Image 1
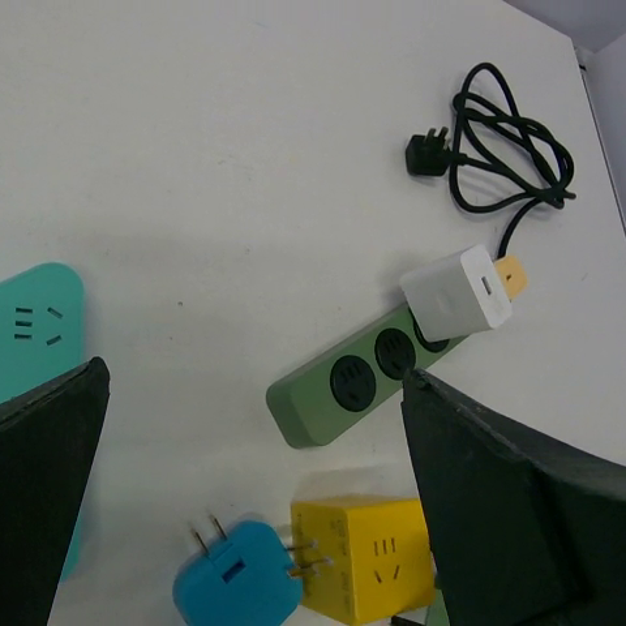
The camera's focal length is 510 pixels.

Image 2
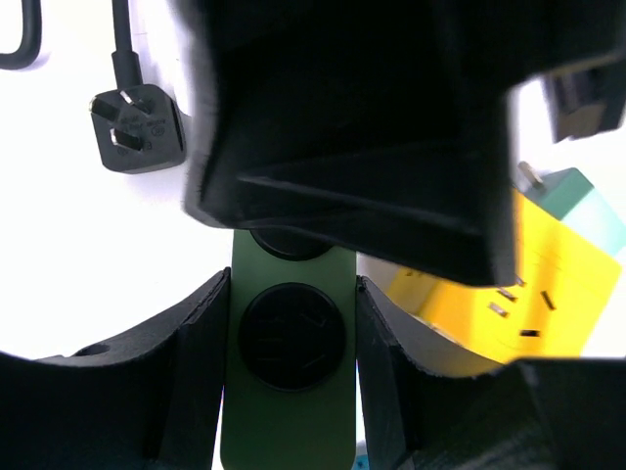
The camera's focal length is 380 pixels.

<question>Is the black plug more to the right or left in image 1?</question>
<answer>right</answer>
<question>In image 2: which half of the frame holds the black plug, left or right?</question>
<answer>left</answer>
